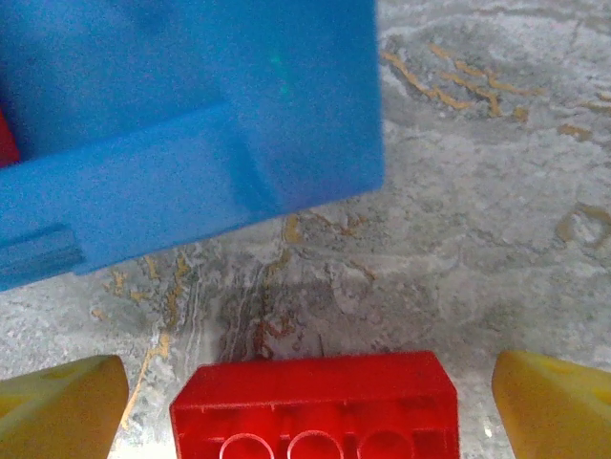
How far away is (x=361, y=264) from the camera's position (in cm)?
10.1

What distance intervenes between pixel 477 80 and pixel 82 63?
10.2 cm

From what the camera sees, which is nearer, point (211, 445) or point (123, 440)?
point (211, 445)

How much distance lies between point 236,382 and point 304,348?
0.069 feet

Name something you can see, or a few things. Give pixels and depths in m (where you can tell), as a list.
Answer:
- glossy red rectangular brick [315, 403]: 0.084 m
- blue bin [192, 143]

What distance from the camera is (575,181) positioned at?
0.309 ft

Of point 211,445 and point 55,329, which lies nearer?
point 211,445

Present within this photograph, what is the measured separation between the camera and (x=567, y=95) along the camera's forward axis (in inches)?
3.62

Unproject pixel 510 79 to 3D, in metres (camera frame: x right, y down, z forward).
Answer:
(0.051, -0.037, 0.092)

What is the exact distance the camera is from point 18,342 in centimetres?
11.0

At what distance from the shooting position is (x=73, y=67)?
97 millimetres

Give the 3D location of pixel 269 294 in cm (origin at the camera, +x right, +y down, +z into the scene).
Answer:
(-1.0, 1.8, 10.3)

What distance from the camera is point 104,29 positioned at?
0.311 feet

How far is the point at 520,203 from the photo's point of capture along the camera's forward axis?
0.10 meters

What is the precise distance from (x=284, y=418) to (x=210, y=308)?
36 millimetres

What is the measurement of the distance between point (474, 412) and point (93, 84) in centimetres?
13.7

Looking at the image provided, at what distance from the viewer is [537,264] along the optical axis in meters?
0.10
